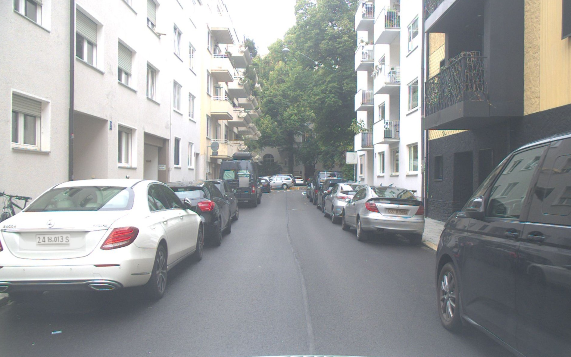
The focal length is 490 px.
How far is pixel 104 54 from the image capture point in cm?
1548

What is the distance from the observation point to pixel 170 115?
928 inches

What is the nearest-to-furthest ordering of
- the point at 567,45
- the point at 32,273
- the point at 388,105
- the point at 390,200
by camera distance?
1. the point at 32,273
2. the point at 567,45
3. the point at 390,200
4. the point at 388,105

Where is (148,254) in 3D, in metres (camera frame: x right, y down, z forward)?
(-1.59, 0.84, 5.66)

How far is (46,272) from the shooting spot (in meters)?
5.07

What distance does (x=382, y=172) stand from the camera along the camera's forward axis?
29.6m

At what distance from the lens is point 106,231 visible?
5.22 m

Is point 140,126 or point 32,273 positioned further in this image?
point 140,126

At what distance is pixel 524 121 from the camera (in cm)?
1180

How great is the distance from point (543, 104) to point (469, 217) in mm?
7568

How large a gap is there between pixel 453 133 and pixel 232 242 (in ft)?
30.7

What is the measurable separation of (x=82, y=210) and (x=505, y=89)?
33.7 feet

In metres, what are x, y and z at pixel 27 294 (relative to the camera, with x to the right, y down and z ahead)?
(-2.68, 1.15, 5.10)

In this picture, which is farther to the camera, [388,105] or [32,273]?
[388,105]

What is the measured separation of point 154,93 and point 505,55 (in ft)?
49.7

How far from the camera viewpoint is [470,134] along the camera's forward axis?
15275 mm

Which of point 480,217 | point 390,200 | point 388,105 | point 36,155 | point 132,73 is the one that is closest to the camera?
point 480,217

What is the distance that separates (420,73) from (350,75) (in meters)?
21.1

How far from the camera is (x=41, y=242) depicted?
5.09 meters

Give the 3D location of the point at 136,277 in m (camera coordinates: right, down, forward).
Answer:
(-1.65, 1.04, 5.43)

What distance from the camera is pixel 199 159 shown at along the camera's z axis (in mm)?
31380

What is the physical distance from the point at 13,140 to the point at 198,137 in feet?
66.5
